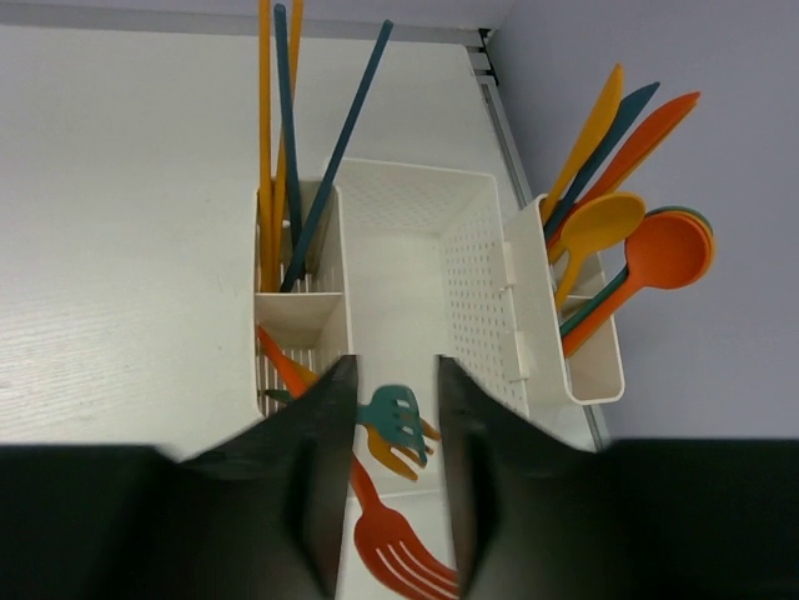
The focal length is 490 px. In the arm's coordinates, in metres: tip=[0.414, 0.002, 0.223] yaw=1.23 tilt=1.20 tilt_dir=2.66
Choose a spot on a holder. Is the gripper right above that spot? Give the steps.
Holder: at (481, 263)
Going straight down, the gripper lands at: (299, 421)
Gap right in the picture: about 0.114 m
Gap up in the picture: about 0.107 m
Picture right, in the arm's axes = (cos(yaw), sin(yaw)) = (cos(1.23), sin(1.23)) = (0.334, 0.942)
Picture up, in the arm's axes = (-sin(yaw), cos(yaw)) = (-0.942, 0.334)
Move = gap right * picture right + gap up * picture up = 0.114 * (0.334, 0.942) + 0.107 * (-0.942, 0.334) = (-0.063, 0.143) m
Goal = tip + move = (0.414, 0.002) + (-0.063, 0.143) = (0.351, 0.145) m
Distance to move = sqrt((-0.063)^2 + 0.143^2) = 0.156 m
Lined up (within 0.02 m)? 0.156 >= 0.02, so no
